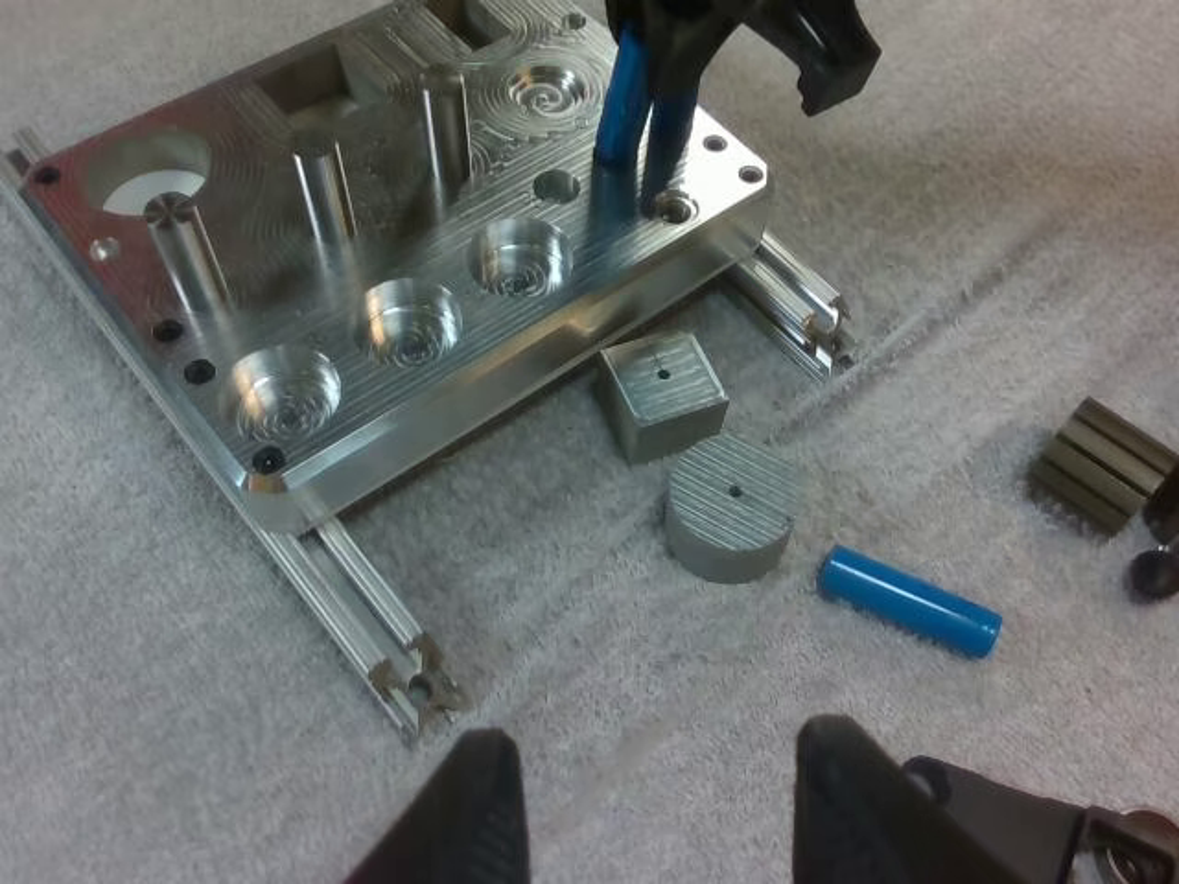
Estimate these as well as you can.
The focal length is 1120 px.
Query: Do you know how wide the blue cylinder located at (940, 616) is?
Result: 17 millimeters
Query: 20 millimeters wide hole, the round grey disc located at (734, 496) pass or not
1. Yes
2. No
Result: 2
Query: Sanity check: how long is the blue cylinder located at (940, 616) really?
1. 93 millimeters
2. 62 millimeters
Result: 2
